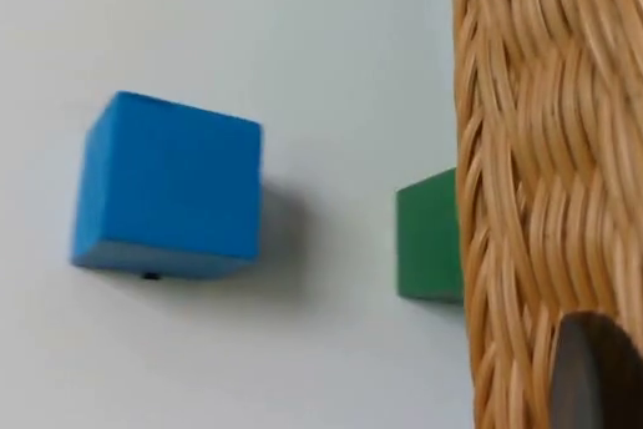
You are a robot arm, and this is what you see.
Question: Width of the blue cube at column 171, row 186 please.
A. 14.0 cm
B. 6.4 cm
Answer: B

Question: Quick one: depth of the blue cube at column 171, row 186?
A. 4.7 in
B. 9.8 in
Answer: B

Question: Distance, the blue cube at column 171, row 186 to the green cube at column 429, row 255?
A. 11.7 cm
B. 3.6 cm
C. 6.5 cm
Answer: A

